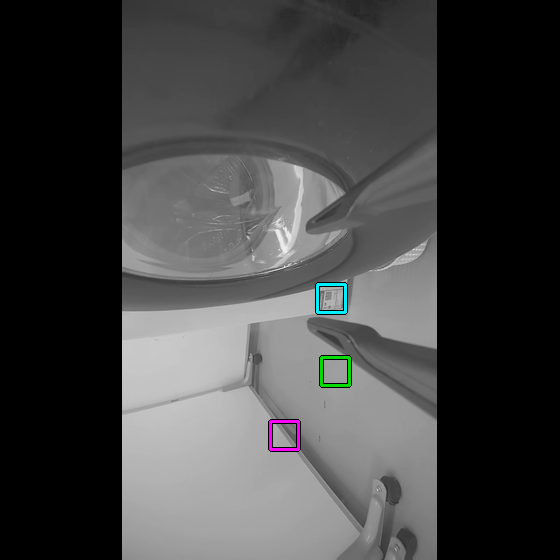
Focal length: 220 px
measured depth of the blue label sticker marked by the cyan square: 601 millimetres
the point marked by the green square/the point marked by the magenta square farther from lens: The point marked by the magenta square
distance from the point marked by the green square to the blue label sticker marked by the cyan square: 279 millimetres
